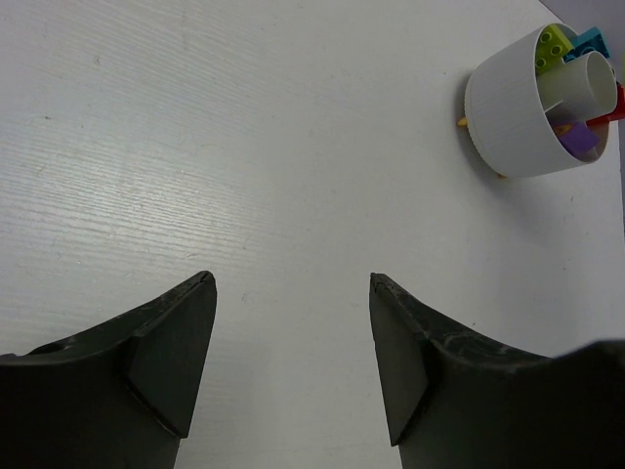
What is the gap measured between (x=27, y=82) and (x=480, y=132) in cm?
39.9

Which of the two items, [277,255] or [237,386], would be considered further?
[277,255]

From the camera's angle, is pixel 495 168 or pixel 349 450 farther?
pixel 495 168

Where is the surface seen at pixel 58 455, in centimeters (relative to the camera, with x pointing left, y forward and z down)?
(4.0, 6.1, 3.5)

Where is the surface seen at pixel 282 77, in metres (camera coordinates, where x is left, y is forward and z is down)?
(0.019, 0.325, -0.137)

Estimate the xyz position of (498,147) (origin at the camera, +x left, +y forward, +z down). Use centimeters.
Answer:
(-20.4, 40.2, -9.6)

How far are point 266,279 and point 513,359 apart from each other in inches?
9.43

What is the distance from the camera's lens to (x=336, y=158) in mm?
344

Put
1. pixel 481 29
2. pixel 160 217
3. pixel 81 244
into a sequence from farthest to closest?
1. pixel 481 29
2. pixel 160 217
3. pixel 81 244

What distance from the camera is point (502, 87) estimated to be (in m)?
0.378

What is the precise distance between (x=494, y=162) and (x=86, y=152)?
0.393 meters

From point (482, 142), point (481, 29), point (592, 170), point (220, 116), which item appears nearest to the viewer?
point (220, 116)

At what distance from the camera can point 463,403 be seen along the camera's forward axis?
61mm

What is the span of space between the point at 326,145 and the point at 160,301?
10.20 inches

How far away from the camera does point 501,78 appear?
0.380 metres

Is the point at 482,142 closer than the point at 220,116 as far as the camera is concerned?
No

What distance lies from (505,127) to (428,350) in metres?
0.380

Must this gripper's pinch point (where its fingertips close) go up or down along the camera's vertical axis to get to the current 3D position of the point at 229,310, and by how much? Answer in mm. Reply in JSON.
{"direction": "down", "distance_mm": 36}

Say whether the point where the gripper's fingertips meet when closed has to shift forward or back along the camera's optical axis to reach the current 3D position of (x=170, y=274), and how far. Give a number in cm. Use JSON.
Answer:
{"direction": "forward", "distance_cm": 11.2}

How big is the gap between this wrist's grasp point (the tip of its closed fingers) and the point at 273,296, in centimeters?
15.2

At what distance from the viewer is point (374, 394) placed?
336 millimetres

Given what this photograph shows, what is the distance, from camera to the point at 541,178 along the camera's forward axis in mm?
516

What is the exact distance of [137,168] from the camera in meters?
0.258

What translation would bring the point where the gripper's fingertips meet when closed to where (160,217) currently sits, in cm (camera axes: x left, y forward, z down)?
(9.4, 11.3, -3.1)

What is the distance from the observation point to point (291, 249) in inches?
12.24

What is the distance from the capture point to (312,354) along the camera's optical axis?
1.015ft

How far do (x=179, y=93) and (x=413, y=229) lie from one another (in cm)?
24.5
